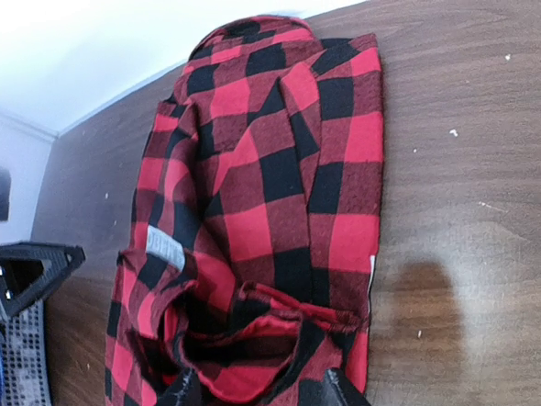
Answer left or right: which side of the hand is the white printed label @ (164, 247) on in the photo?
left
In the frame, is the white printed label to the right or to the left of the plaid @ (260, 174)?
left
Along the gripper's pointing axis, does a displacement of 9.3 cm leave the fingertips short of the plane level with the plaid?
yep
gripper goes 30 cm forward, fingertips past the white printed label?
yep
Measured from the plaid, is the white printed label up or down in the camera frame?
down
